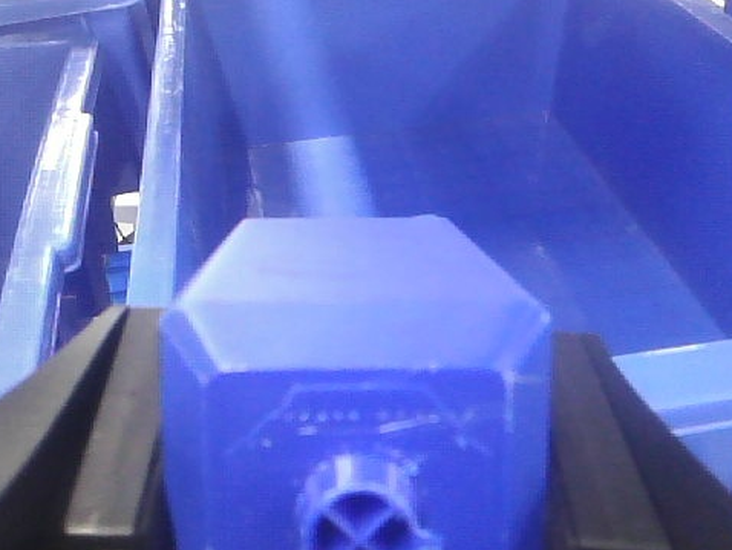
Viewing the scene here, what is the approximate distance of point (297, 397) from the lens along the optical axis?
0.240 ft

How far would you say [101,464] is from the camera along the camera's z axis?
0.086 metres

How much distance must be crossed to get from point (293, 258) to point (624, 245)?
1.659 ft

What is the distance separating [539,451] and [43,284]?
0.267 metres

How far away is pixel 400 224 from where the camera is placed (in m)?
0.117

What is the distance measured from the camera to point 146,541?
0.080m

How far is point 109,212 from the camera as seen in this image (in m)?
0.440

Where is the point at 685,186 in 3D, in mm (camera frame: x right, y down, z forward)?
(214, -60, 515)

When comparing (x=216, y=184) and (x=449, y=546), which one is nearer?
(x=449, y=546)

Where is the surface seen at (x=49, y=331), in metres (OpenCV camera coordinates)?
(-0.122, 0.022, 0.291)

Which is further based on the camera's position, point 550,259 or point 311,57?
point 311,57

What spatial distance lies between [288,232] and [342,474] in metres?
0.046

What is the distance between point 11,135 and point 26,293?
261 mm

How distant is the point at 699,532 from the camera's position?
0.242ft

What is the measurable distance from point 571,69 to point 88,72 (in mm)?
407

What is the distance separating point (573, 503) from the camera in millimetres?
79

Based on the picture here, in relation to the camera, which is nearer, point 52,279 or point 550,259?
point 52,279

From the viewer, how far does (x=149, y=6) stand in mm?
520

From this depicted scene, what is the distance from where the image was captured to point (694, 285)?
52.1 cm

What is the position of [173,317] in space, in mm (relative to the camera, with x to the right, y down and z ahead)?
(-21, 5, 81)

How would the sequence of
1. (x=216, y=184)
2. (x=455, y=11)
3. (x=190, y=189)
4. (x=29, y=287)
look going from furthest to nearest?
(x=455, y=11) → (x=216, y=184) → (x=190, y=189) → (x=29, y=287)

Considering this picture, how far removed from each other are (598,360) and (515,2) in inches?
23.43

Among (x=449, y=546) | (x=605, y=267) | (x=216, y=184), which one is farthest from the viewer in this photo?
(x=605, y=267)
